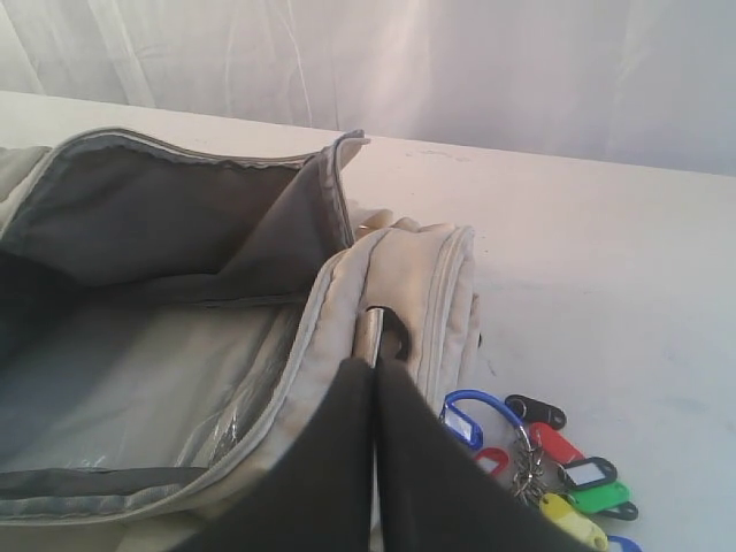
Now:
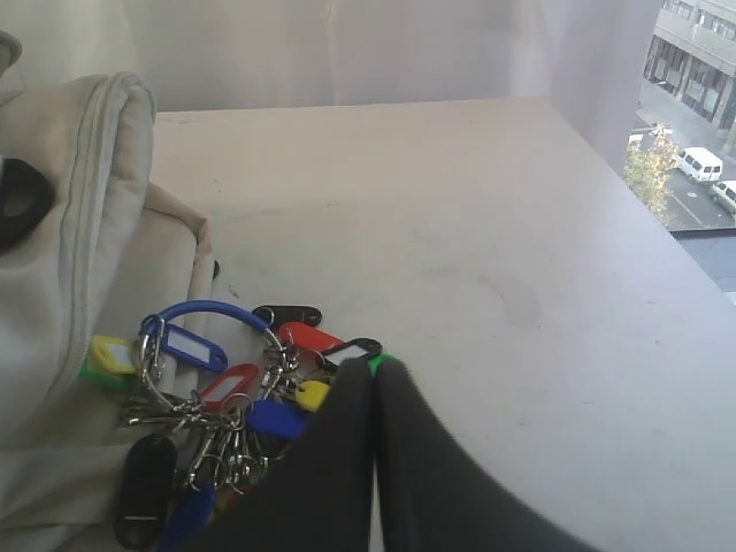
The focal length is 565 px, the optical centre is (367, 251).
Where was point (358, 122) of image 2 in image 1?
[629, 190]
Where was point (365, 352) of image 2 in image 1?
[601, 475]
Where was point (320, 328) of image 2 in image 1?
[563, 433]
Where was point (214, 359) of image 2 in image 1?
[474, 436]
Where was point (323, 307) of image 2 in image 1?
[568, 411]
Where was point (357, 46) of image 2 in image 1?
[645, 101]
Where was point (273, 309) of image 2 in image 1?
[524, 402]
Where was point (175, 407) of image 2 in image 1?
hidden
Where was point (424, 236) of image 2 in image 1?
[679, 356]
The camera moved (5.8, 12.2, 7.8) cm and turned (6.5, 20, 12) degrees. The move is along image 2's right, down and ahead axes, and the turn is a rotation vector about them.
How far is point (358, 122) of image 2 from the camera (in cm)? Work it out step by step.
Same point in image 1: (629, 190)
Lens distortion: small
Corrected for the turn = (629, 190) rotated by (-6.5, -20, -12) degrees = (405, 228)
Disparity in y = 228 - 122 = 106 px
Pixels from centre = 228 - 251 = -23 px
Depth = (focal length · move down - pixels from centre · move ahead) / disparity = (565 · 12.2 - (-23) · 7.8) / 106 = (6893 - (-179.4)) / 106 = 7072.4 / 106 = 66.7 cm
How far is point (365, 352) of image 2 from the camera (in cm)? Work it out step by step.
Same point in image 1: (601, 475)
Lens distortion: small
Corrected for the turn = (601, 475) rotated by (-6.5, -20, -12) degrees = (443, 496)
Disparity in y = 496 - 352 = 144 px
Pixels from centre = 496 - 251 = 245 px
Depth = (focal length · move down - pixels from centre · move ahead) / disparity = (565 · 12.2 - 245 · 7.8) / 144 = (6893 - 1911) / 144 = 4982 / 144 = 34.6 cm
